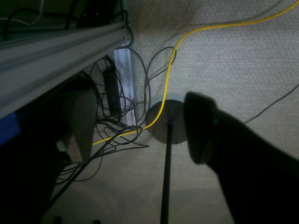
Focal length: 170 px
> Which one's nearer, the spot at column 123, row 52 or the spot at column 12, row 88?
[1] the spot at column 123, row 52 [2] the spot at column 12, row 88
[2]
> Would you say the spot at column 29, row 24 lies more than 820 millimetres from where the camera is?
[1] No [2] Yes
[1]
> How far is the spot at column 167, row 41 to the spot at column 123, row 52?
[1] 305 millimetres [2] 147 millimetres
[2]
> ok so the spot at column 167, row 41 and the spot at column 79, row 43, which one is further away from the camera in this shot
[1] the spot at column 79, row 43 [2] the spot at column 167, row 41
[2]
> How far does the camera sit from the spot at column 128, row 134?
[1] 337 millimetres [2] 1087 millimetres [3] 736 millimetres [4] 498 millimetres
[3]
